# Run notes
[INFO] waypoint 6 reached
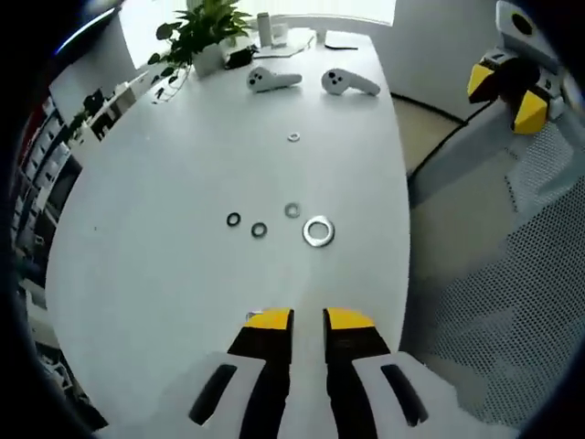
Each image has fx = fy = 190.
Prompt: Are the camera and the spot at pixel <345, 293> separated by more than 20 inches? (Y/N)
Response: N

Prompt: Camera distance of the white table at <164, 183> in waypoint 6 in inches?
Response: 10.6

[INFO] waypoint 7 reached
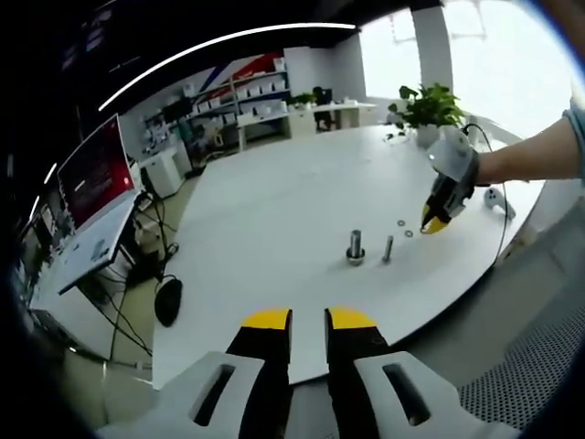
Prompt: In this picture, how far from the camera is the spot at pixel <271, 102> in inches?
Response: 168.4

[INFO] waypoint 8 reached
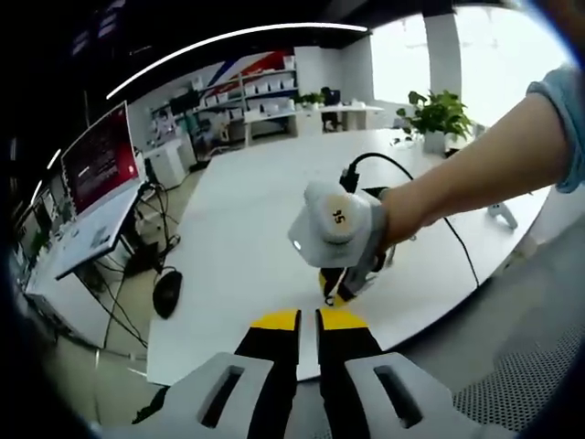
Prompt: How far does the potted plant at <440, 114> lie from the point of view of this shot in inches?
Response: 26.1

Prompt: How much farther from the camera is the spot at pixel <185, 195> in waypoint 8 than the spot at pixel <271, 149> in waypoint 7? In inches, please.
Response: 62.0

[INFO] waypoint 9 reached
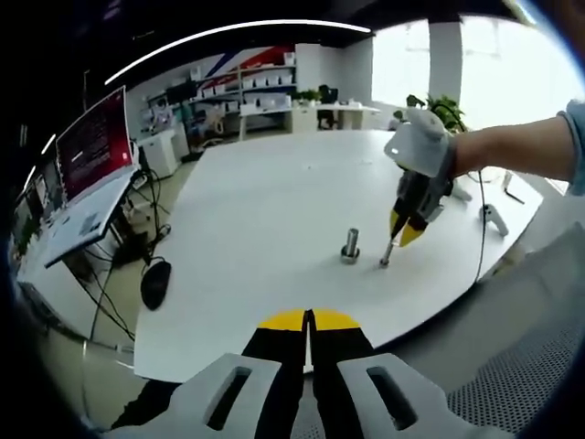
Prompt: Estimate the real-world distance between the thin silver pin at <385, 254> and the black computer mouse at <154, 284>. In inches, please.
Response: 17.4

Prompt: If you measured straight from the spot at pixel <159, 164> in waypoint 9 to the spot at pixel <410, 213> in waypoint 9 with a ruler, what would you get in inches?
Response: 148.7

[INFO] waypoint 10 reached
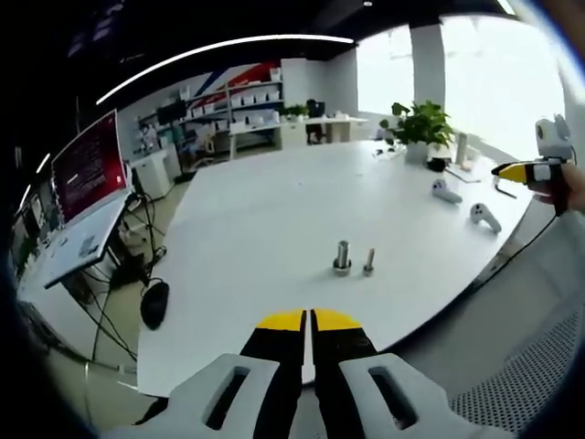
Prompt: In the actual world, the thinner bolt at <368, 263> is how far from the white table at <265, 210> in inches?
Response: 13.4

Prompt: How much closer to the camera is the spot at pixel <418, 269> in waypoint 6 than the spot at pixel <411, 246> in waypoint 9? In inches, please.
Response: 6.4

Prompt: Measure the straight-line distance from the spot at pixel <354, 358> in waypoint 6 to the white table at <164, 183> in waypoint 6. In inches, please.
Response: 14.1

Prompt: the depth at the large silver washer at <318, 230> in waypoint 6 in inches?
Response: 8.7

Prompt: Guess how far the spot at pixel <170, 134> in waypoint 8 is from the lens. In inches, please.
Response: 143.1

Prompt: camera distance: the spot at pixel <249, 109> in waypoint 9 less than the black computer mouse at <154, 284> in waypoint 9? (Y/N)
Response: N

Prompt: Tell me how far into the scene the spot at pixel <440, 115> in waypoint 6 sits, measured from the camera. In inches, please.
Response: 60.5

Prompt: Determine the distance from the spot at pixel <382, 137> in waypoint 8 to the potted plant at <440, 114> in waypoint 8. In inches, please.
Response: 16.4

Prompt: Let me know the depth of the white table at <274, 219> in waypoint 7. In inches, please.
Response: 19.4

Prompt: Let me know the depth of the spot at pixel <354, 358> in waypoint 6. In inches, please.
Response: 2.5

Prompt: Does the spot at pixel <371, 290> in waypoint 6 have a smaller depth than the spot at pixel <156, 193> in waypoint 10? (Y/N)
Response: Y

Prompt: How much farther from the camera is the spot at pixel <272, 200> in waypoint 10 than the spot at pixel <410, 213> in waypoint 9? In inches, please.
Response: 14.1

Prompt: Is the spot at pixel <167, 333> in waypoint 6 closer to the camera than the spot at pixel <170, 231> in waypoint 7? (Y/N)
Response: Y

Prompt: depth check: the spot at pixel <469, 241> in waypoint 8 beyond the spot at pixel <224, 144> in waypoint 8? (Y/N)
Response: N

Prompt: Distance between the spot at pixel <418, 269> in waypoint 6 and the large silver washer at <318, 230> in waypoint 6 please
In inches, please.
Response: 5.2

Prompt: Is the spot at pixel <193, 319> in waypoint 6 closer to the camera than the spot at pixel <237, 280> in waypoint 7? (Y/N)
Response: Y

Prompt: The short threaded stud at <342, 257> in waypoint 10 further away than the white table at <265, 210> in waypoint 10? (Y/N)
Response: N

